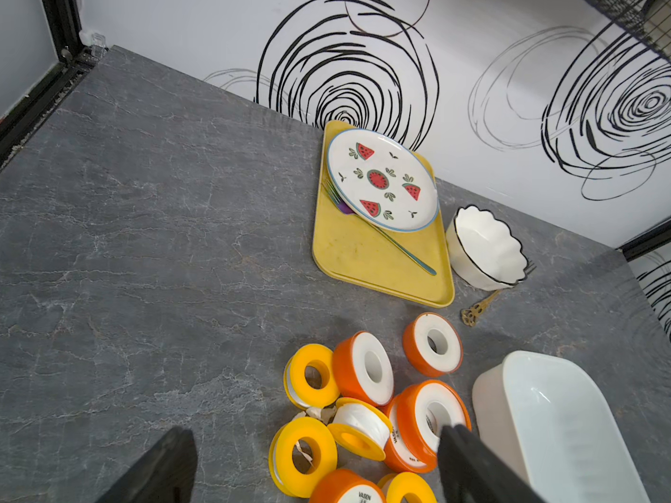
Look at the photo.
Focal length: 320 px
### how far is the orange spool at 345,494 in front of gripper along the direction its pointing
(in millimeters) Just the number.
88

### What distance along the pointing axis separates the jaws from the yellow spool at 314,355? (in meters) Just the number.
0.191

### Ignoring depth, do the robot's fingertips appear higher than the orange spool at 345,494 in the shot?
yes

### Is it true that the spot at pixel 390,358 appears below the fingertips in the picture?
no

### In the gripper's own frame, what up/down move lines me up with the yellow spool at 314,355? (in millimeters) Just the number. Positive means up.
-146

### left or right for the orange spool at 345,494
right

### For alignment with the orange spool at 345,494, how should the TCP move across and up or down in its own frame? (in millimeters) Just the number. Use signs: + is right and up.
(24, -188)

